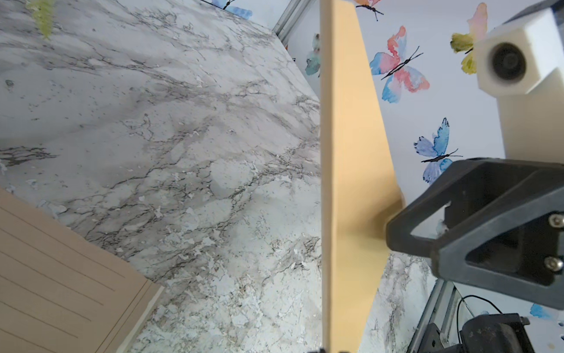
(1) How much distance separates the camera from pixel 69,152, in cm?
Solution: 29.3 centimetres from the camera.
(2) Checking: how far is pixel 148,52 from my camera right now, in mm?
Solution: 438 millimetres, roughly.
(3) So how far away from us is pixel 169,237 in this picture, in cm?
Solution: Its depth is about 29.8 centimetres.
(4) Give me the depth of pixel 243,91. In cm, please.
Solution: It's about 54.0 centimetres away.
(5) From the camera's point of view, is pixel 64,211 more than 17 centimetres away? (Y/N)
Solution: Y
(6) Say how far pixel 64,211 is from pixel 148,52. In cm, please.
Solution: About 25.4 centimetres.
